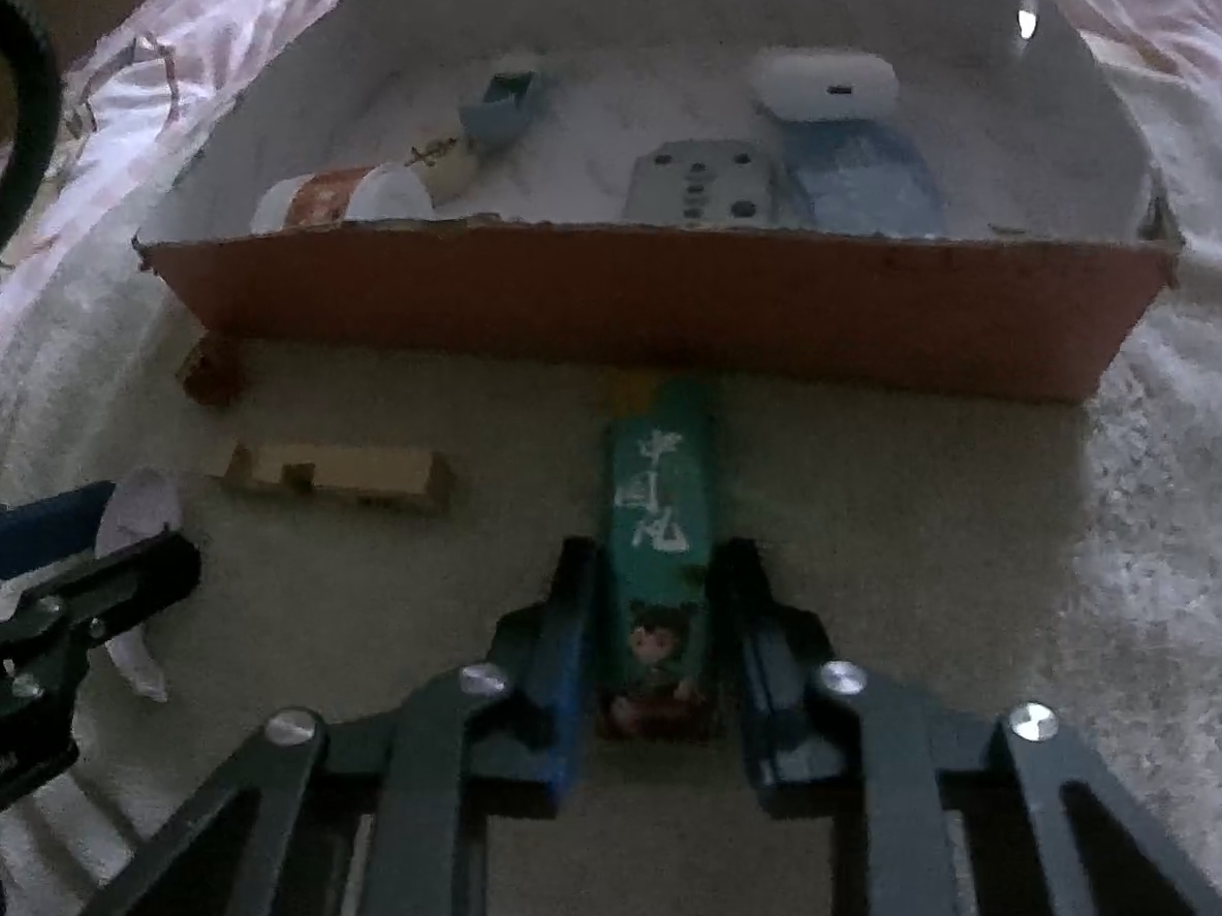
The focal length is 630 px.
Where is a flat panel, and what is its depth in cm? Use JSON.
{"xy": [701, 185], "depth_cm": 17.2}
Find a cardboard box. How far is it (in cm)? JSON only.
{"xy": [648, 319], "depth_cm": 13.2}
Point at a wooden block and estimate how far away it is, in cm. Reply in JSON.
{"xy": [338, 481], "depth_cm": 13.5}
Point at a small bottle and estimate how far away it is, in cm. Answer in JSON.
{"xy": [338, 197], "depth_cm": 14.2}
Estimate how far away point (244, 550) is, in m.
0.139
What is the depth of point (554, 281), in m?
0.125
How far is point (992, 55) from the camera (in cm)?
19.6
